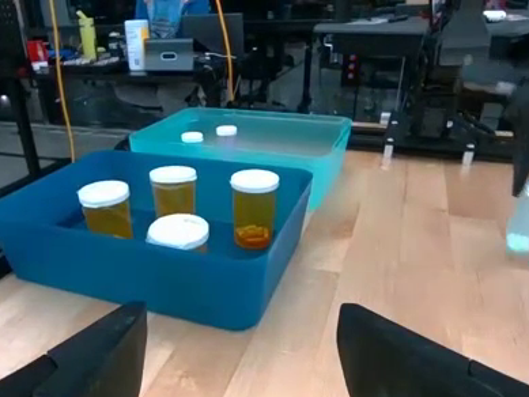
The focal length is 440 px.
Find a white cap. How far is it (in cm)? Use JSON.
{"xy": [106, 192], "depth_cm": 39.4}
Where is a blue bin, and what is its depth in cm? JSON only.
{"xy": [208, 287], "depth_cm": 31.0}
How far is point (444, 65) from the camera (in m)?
0.580
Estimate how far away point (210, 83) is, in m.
1.761
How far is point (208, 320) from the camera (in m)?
0.331
